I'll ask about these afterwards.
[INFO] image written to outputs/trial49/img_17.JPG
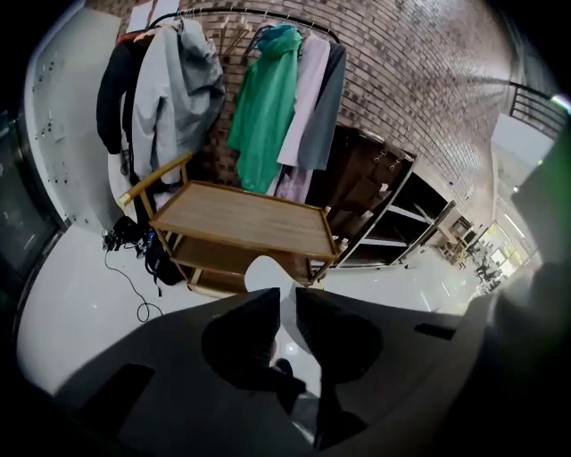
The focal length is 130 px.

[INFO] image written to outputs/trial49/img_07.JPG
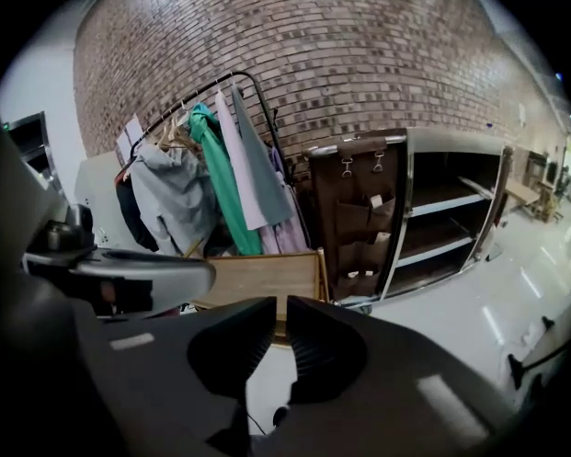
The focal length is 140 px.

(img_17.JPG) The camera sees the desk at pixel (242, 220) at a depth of 46.7 centimeters.
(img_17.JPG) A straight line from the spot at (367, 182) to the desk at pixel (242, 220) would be 54.5 centimeters long.
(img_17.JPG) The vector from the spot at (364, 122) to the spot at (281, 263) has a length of 113.5 centimeters.
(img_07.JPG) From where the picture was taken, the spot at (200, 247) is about 80.4 centimeters away.
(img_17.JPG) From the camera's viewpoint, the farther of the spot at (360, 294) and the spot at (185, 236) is the spot at (360, 294).
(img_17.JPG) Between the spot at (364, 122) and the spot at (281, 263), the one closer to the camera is the spot at (281, 263).
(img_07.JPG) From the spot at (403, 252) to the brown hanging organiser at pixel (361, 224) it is 43.3 centimeters.
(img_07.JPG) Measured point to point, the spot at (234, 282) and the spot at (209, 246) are 60.2 centimeters apart.
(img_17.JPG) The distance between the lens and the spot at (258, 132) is 43.8 centimeters.
